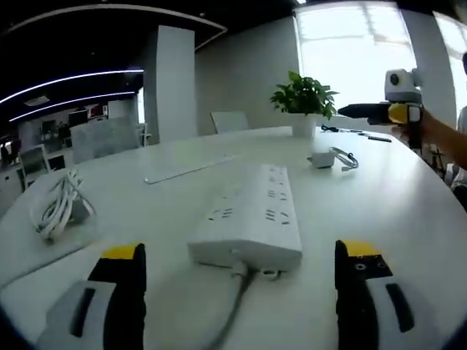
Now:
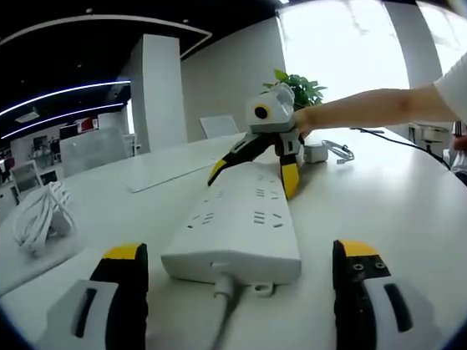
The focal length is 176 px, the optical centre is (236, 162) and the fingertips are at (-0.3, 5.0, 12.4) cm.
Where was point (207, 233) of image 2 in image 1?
[227, 225]
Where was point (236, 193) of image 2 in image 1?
[250, 192]
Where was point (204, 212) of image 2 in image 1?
[223, 207]
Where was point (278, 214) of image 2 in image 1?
[286, 213]
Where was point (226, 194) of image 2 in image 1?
[242, 192]
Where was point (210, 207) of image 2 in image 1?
[229, 203]
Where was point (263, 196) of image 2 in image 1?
[274, 197]
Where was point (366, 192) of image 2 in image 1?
[367, 198]
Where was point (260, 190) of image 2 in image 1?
[271, 191]
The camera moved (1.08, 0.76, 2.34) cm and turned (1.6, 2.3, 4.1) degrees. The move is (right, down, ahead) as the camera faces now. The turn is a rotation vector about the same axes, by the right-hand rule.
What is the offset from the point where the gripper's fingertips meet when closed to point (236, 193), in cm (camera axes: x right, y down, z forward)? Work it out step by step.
Same point in image 1: (250, 192)
Lens distortion: small
Corrected for the turn = (250, 192) rotated by (-1.6, -2.3, -4.1) degrees = (245, 196)
Parallax in x = 245 - 236 = 9 px, too small to triangulate
Depth ≈ 16.5 cm
Right of the camera = (x - centre x) × depth / focal length = (236 - 236) × 16.5 / 176 = 0.0 cm
Down from the camera = (y - centre y) × depth / focal length = (193 - 162) × 16.5 / 176 = 2.9 cm
Offset = (right, down, depth) - fingertips = (0.0, 2.9, 16.5) - (-0.3, 5.0, 12.4) = (0.3, -2.1, 4.1) cm
Between the fingers? no
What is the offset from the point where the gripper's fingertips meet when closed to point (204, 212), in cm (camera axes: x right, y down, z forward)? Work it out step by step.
Same point in image 1: (223, 207)
Lens distortion: too large to triangulate
Depth ≈ 13.8 cm
Right of the camera ≈ -2.6 cm
Down from the camera ≈ 4.1 cm
Offset = (right, down, depth) - fingertips = (-2.6, 4.1, 13.8) - (-0.3, 5.0, 12.4) = (-2.3, -0.9, 1.4) cm
Between the fingers? maybe
